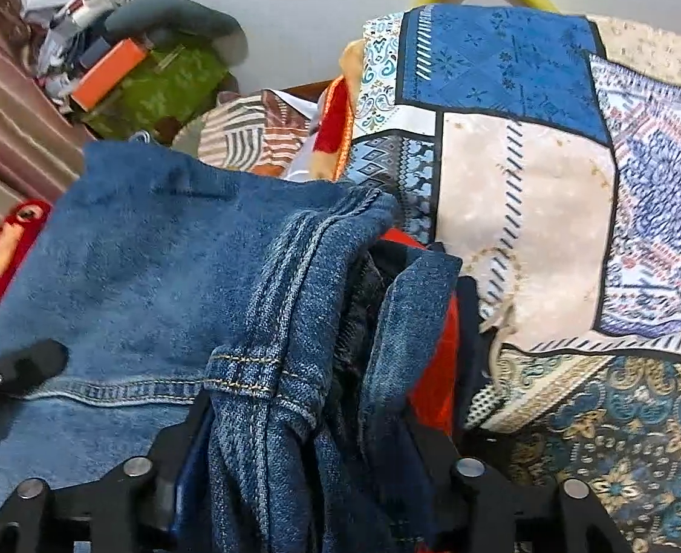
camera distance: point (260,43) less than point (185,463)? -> no
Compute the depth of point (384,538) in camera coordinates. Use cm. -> 8.3 centimeters
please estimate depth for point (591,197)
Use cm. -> 26.0 centimeters
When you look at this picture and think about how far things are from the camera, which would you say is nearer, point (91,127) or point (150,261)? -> point (150,261)
